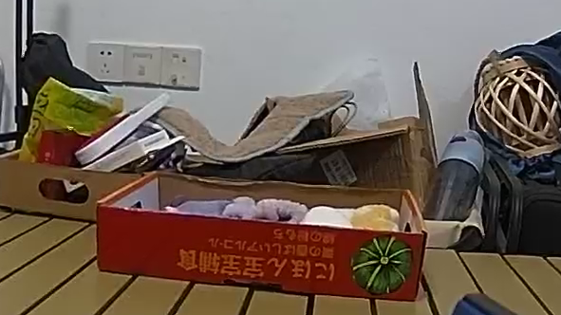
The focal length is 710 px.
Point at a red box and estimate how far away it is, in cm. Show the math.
Position in the image: (143, 237)
Endpoints: (96, 223), (423, 247)
Span in pixels = √((423 − 96)² + (247 − 223)²) = 328 px
Physical span ≈ 32.9 cm
Distance = focal length × physical span ÷ span in pixels = 710 × 32.9 ÷ 328 = 71.2 cm
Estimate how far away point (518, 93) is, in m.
1.233
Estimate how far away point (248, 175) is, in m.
0.982
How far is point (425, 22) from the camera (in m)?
1.416
